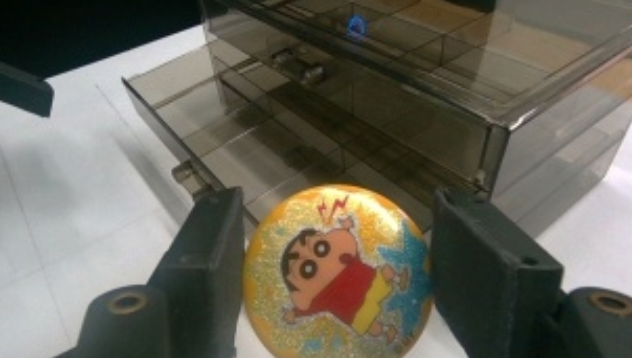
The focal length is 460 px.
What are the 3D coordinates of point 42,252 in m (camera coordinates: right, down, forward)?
(-0.167, 0.045, 0.269)

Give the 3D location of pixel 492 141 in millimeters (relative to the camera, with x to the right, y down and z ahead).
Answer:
(62, -13, 161)

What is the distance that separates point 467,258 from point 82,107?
0.395 metres

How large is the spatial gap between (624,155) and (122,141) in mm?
348

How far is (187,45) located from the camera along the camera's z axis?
46.8 centimetres

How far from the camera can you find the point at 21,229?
11.23 inches

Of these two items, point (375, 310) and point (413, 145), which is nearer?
point (375, 310)

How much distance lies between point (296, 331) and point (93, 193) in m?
0.269

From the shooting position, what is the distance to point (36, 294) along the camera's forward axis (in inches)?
9.70

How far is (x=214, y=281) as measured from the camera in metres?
0.071

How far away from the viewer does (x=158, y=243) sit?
0.268 meters

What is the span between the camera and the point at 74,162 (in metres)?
0.334

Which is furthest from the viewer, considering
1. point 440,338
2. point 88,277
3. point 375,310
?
point 88,277

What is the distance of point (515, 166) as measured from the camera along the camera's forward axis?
173mm

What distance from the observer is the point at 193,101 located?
33.1cm

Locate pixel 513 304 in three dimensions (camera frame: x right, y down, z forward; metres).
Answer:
(0.030, 0.019, 0.070)

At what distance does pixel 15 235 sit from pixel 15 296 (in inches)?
2.03

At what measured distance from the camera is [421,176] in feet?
0.655

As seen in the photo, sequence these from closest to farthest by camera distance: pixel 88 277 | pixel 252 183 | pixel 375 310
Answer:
pixel 375 310 < pixel 88 277 < pixel 252 183

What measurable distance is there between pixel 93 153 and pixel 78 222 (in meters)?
0.073

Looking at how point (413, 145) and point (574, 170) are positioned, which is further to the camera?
point (574, 170)

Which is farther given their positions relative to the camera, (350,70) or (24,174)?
(24,174)

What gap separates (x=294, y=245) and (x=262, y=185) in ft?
0.693
